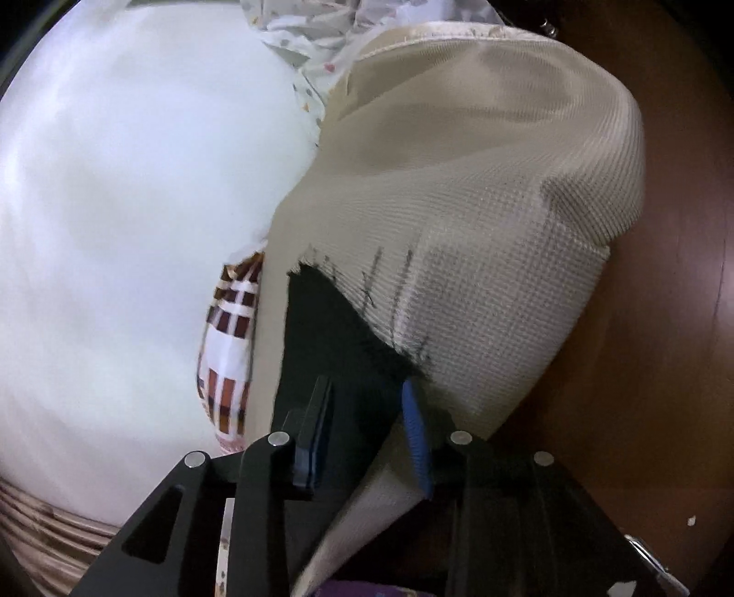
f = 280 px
How much is the distance from the pants seen at <330, 331> to the cushion seen at <482, 184>? Roughly is fine.
The direct distance between the pants seen at <330, 331> and the cushion seen at <482, 184> works out to 14 cm.
How much is the distance from the surface at <130, 295> to the surface at <165, 119>? Roughly is fine.
The direct distance between the surface at <130, 295> and the surface at <165, 119> works out to 49 cm.
How much is the distance from the surface at <491, 337> to the surface at <408, 85>? Roughly is fine.
The direct distance between the surface at <491, 337> and the surface at <408, 85> works out to 29 cm.
How much is the distance from the surface at <371, 351> to the surface at <333, 208>? Roughly is fine.
The direct distance between the surface at <371, 351> and the surface at <333, 208> works out to 15 cm.
For this image, determine the depth of the pants seen at <330, 331>. Roughly is fine.
Along the camera's viewing axis, the pants seen at <330, 331> is 20 cm out.
